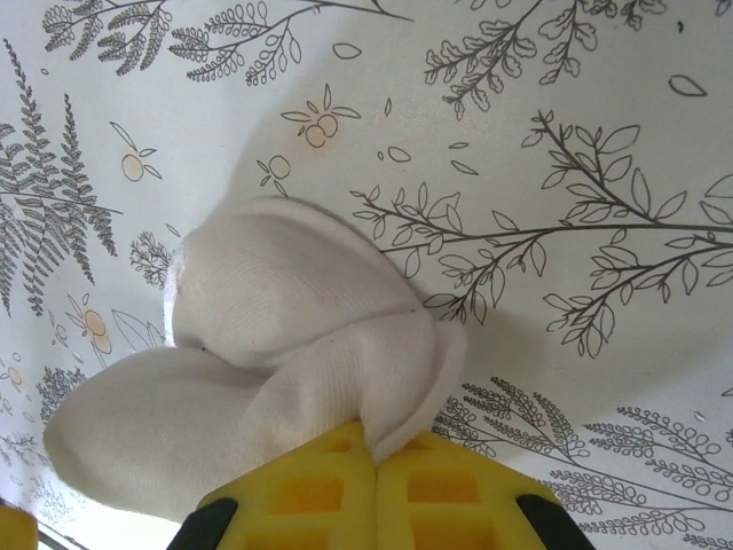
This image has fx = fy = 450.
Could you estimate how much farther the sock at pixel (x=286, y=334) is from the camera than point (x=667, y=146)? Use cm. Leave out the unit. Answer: 2.4
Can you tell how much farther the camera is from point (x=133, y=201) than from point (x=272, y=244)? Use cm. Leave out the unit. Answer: 3.2
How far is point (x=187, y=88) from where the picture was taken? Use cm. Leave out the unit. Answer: 11.2
